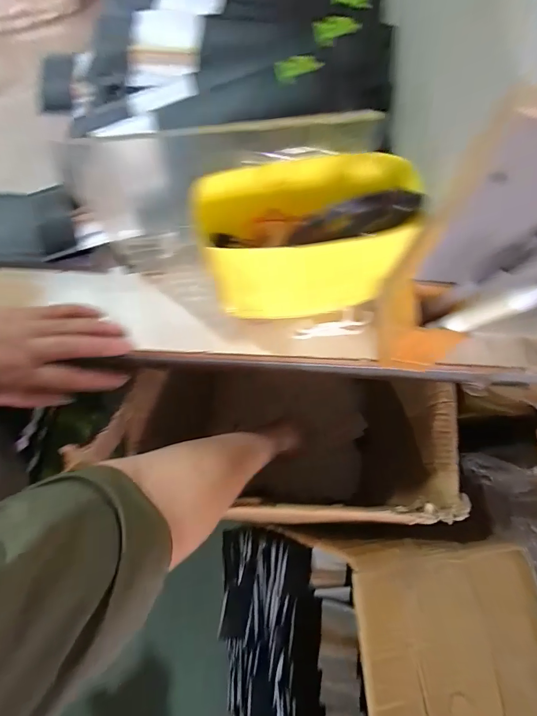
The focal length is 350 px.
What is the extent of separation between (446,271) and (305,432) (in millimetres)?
625

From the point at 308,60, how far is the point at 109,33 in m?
0.207

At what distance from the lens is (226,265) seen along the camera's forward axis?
22.5 cm

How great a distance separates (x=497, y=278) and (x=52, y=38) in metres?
0.664

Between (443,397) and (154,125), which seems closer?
(154,125)

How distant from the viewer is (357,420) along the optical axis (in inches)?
30.85

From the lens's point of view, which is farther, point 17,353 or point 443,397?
point 443,397

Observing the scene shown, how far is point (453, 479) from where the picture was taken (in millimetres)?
409

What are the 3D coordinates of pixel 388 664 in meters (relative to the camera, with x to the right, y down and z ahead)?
(0.120, 0.308, 0.349)

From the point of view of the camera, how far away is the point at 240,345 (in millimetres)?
320

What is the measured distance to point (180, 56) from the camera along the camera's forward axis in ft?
1.096

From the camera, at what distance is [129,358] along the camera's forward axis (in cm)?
33.0

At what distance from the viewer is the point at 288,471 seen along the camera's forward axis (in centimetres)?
79.7

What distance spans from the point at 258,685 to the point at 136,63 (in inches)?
29.51

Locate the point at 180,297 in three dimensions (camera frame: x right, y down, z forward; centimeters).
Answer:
(-8.6, -5.9, 34.1)

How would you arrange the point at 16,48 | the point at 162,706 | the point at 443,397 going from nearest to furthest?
the point at 443,397
the point at 16,48
the point at 162,706

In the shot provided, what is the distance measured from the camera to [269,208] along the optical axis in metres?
0.257

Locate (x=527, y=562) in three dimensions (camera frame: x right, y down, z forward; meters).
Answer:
(0.325, 0.256, 0.435)

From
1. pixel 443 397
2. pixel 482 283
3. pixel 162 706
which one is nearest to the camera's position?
pixel 482 283

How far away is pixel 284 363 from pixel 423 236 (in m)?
0.160

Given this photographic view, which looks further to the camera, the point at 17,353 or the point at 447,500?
the point at 447,500

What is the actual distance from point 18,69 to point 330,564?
850 mm

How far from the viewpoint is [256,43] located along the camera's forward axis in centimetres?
32.5
